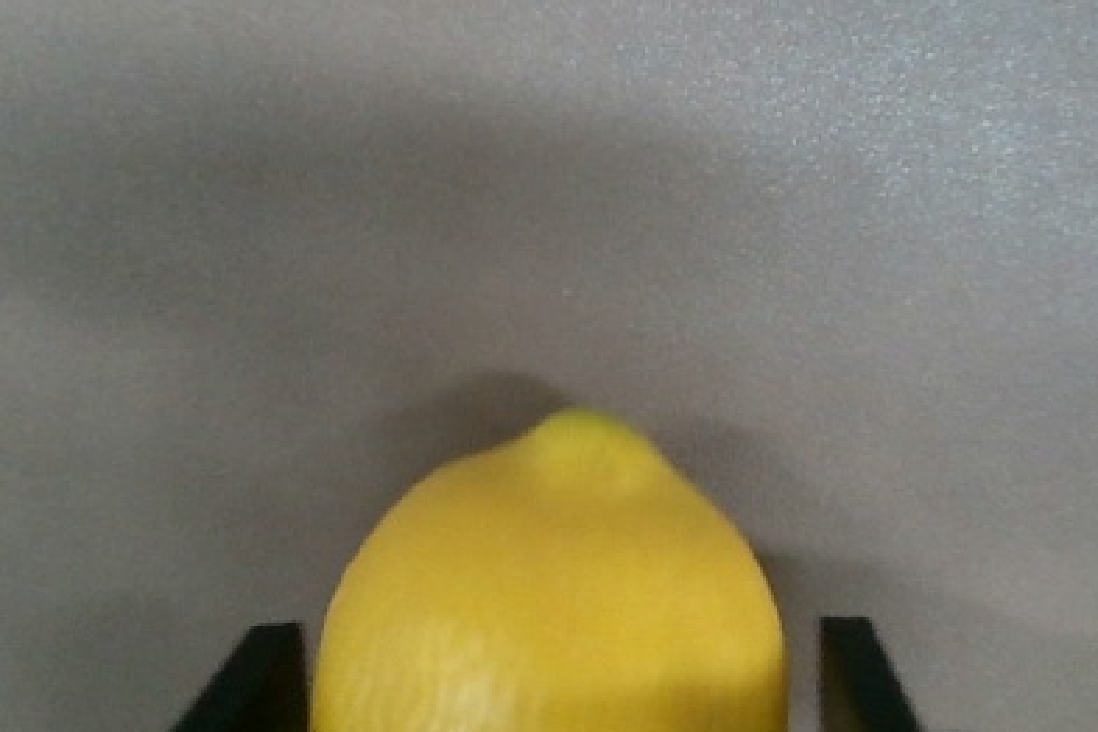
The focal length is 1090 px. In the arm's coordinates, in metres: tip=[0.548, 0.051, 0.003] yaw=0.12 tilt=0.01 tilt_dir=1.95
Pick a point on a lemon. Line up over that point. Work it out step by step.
Lemon: pixel (551, 697)
Going straight down, the gripper lands at: (561, 657)
Gap right in the picture ≈ 0.002 m
Gap up in the picture ≈ 0.016 m (measured parallel to the ground, though from here the point appears below the landing spot)
Picture right, in the arm's axes = (cos(yaw), sin(yaw)) = (cos(0.12), sin(0.12)) = (0.993, 0.120)
Picture up, in the arm's axes = (-sin(yaw), cos(yaw)) = (-0.120, 0.993)
Move = gap right · picture right + gap up · picture up = 0.002 · (0.993, 0.120) + 0.016 · (-0.120, 0.993) = (0.000, 0.016) m
Goal = tip + move = (0.548, 0.051) + (0.000, 0.016) = (0.548, 0.067) m
Length of the move = √(0.000² + 0.016²) = 0.016 m
Lined up before moving (within 0.02 m)? 0.016 < 0.02, so yes
